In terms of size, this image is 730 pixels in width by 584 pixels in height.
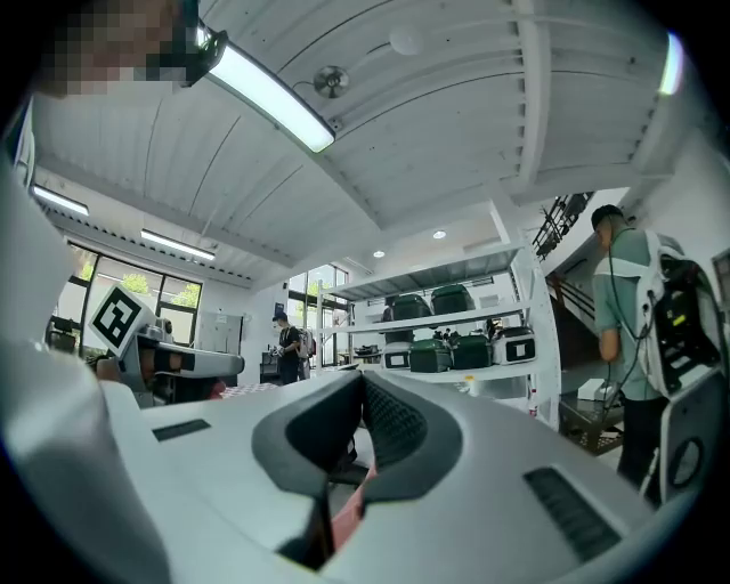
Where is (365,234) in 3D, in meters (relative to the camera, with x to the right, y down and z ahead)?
(-0.003, -0.790, 2.417)

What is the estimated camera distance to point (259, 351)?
3.879 metres

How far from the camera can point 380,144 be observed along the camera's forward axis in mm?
1267

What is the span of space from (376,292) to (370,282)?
1.587ft

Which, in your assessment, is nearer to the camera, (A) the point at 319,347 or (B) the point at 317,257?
(A) the point at 319,347

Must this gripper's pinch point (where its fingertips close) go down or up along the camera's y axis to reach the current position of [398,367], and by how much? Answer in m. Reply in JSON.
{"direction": "down", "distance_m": 0.661}

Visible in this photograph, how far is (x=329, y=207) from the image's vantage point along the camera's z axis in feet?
6.634

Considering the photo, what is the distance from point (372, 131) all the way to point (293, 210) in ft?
4.366

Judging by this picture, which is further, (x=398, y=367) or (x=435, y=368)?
(x=398, y=367)

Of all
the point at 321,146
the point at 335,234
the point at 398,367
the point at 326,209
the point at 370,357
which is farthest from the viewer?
the point at 370,357

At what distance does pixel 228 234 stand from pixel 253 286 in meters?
2.218

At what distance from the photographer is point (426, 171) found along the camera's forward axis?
1554 millimetres

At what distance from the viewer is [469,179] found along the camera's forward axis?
1589 mm

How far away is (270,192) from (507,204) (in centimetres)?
257.7

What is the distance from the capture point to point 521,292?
1284mm

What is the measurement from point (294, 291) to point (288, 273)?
7.624 ft

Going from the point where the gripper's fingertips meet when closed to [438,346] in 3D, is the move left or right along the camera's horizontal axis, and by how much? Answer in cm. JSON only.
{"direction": "right", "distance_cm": 56.6}

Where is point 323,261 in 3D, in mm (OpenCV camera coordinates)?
(-738, -476, 2928)

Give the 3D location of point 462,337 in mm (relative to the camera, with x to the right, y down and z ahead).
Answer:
(760, 377, 1226)

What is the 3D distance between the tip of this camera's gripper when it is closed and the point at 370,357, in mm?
3590

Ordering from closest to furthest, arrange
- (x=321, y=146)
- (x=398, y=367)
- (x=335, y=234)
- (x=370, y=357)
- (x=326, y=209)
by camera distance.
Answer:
(x=321, y=146), (x=398, y=367), (x=326, y=209), (x=335, y=234), (x=370, y=357)

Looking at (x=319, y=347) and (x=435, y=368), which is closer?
(x=435, y=368)

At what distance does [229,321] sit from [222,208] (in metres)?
2.610

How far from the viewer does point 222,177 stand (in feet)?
4.282

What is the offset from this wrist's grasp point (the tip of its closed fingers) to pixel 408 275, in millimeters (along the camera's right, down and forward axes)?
(383, -172, 1369)

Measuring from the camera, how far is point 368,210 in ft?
6.530

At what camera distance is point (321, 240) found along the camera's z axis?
2.714 meters
